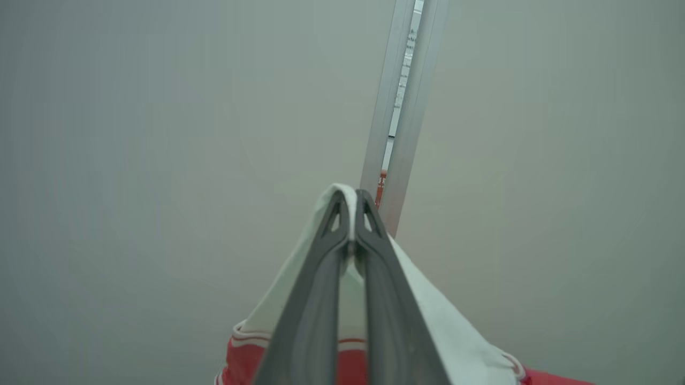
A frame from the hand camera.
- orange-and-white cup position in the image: not in frame
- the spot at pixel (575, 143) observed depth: 46 centimetres
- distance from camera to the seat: not visible
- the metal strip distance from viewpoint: 41 centimetres
